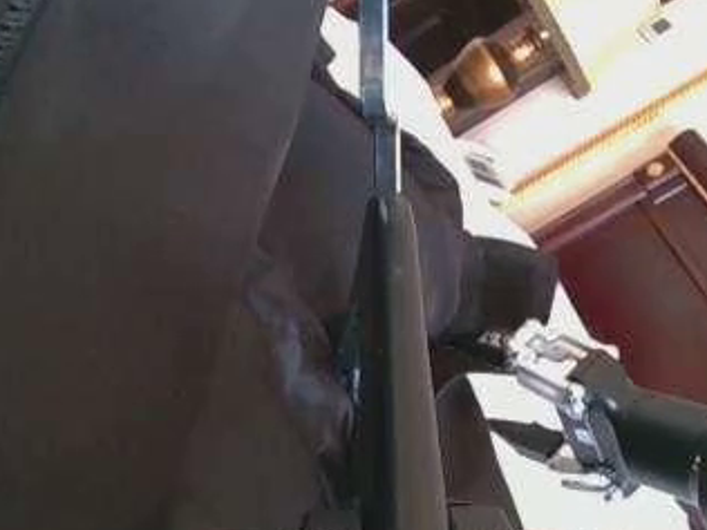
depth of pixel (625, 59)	274 cm
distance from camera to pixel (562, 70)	280 cm
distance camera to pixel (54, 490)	16 cm
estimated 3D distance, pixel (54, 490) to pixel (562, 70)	281 cm
